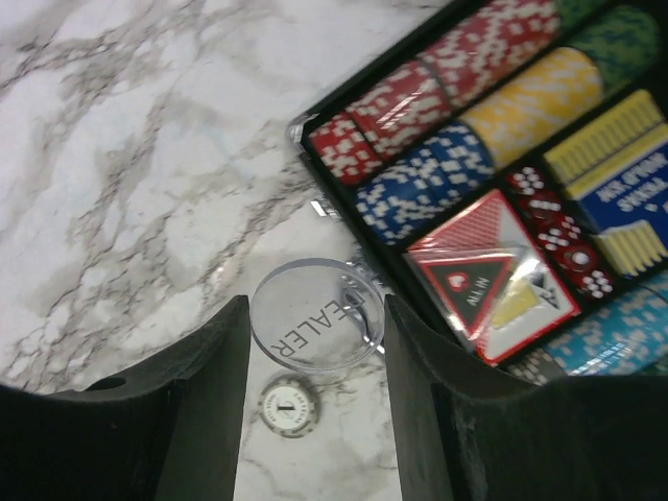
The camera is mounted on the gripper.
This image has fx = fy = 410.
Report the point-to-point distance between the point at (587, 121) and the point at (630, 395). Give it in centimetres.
25.2
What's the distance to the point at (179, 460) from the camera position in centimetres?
8.0
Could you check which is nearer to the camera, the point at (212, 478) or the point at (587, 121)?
point at (212, 478)
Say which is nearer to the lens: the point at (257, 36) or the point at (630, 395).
point at (630, 395)
